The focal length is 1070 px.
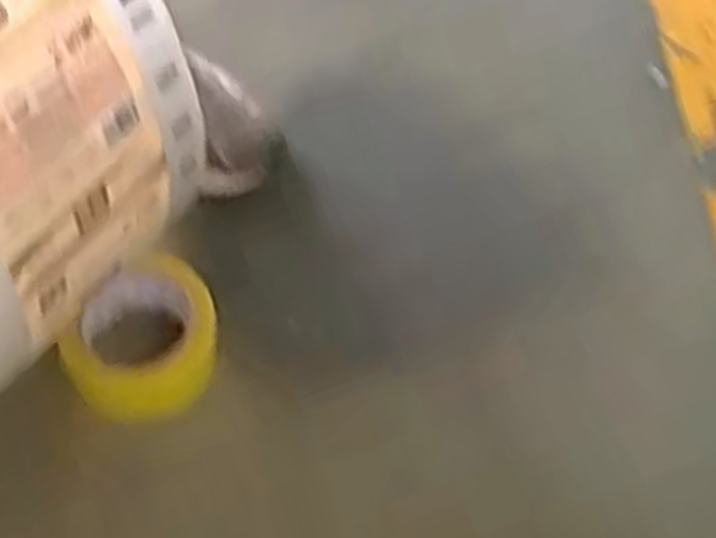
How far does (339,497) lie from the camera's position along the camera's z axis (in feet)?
2.434

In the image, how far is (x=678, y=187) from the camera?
91.9cm

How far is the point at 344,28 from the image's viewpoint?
100.9 cm

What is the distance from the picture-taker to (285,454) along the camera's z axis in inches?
29.74

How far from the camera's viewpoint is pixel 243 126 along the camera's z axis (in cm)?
85.3

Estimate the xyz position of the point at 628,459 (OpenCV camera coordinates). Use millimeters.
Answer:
(199, 140, 800)

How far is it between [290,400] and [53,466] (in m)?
0.174

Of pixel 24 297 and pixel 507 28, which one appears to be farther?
pixel 507 28

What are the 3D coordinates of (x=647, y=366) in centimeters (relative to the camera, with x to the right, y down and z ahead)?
(22.5, 7.5, 84.3)

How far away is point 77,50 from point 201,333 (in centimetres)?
26.9

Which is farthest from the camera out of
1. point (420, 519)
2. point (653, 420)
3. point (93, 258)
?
point (653, 420)

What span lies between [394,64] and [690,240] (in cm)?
31.1

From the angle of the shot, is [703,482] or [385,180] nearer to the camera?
[703,482]

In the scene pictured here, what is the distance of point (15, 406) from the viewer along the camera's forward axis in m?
0.761

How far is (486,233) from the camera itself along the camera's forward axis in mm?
899

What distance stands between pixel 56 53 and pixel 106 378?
0.271 meters

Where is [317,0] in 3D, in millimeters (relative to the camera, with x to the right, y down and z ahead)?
(-39, -257, 1023)

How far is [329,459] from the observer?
751 mm

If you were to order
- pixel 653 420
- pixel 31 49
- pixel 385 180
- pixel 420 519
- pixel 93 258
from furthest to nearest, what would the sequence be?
pixel 385 180, pixel 653 420, pixel 420 519, pixel 93 258, pixel 31 49

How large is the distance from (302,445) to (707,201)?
1.360 ft

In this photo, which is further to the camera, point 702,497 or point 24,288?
point 702,497

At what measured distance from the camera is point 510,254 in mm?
892

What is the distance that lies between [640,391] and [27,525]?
464 mm
